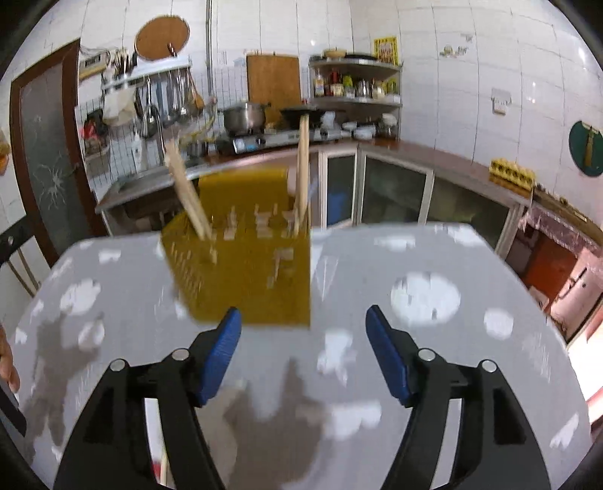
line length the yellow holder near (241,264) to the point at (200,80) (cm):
155.8
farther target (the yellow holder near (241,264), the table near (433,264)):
table
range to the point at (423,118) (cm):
142.5
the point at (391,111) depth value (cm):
160.8
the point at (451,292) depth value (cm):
29.5
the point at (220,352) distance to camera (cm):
8.4
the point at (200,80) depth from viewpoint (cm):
112.2
